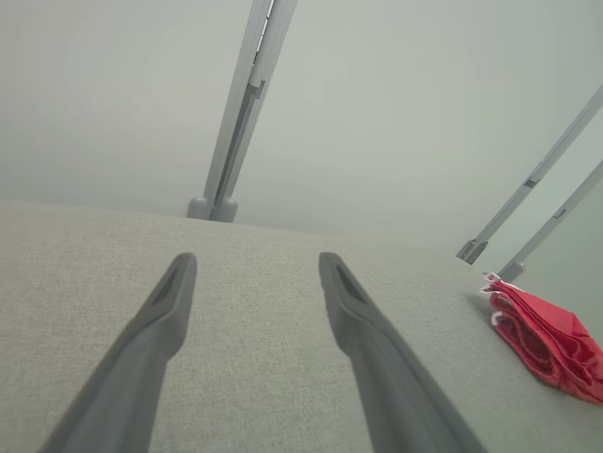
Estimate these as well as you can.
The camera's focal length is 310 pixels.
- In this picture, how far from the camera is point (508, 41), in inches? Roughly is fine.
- In this image, the depth of point (508, 41) is roughly 29 inches.
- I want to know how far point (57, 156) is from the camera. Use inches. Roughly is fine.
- The distance from the camera to point (57, 156) is 19 inches.
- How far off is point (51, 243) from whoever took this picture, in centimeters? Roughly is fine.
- Point (51, 243) appears at a camera distance of 24 centimeters.
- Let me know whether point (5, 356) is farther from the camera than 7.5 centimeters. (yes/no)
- Yes
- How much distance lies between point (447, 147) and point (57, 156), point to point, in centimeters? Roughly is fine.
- distance from point (447, 147) to point (57, 156) is roughly 90 centimeters
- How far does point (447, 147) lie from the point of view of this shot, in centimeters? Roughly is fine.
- Point (447, 147) is at a depth of 87 centimeters.
